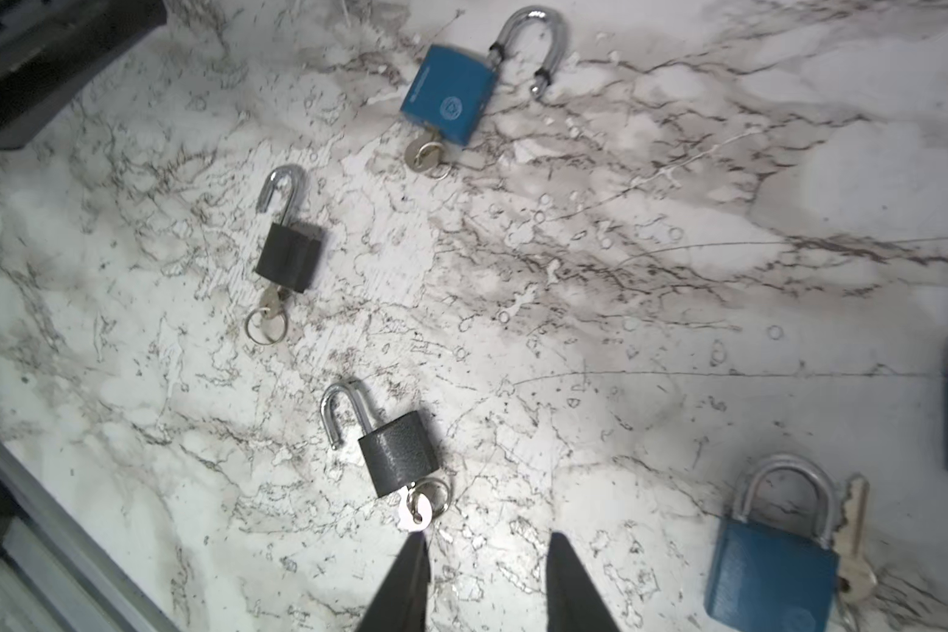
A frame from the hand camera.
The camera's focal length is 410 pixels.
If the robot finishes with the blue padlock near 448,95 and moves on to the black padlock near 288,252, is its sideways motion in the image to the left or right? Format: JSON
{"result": "left"}
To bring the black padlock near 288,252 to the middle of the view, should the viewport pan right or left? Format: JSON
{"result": "left"}
